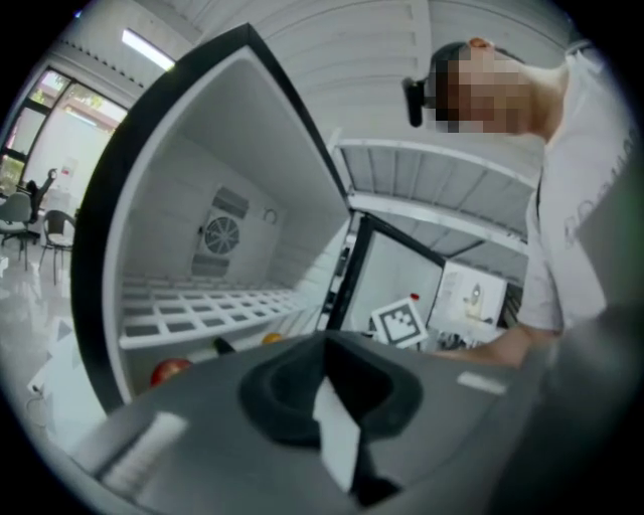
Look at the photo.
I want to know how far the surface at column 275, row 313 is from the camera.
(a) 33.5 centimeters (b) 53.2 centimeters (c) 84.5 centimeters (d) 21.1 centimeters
(d)
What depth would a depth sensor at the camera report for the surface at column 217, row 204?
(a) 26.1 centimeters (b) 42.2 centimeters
(a)
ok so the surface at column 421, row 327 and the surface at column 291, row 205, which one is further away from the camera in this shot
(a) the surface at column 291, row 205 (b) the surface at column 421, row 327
(a)
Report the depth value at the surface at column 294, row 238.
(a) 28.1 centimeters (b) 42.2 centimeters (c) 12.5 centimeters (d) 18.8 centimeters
(b)
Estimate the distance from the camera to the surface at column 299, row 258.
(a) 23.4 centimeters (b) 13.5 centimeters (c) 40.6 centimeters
(c)
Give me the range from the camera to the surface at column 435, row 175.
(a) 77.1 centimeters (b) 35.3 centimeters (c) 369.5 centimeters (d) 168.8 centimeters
(a)
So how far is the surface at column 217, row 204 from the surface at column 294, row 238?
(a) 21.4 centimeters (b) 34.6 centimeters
(a)
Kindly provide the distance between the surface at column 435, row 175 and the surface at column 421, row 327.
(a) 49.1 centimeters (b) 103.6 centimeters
(b)
